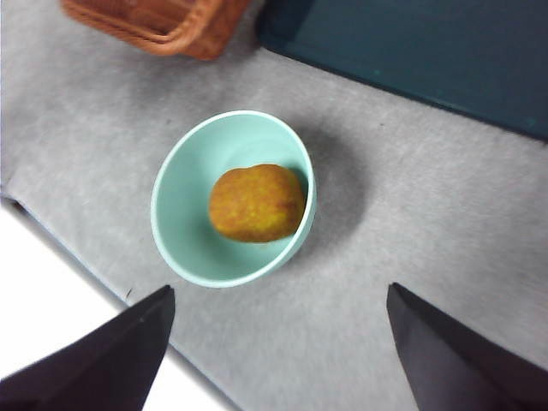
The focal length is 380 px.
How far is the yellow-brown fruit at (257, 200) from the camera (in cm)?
26.5
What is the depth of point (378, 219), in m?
0.27
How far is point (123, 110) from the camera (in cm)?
39.0
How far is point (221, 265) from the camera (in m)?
0.28
